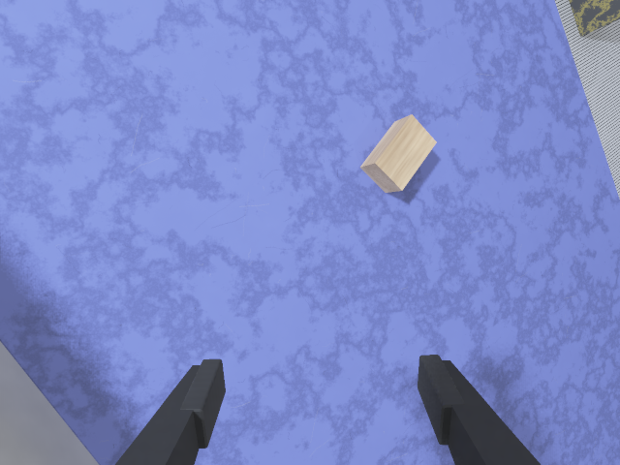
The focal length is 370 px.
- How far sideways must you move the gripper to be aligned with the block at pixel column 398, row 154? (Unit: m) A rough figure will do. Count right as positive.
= +0.10
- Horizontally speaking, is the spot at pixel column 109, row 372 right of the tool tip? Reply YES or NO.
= NO
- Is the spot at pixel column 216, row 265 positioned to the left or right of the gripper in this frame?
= left
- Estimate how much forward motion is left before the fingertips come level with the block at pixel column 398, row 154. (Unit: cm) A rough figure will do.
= 34
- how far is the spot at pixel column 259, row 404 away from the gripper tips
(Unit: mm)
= 341
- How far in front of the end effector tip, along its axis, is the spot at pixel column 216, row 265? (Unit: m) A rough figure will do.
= 0.27
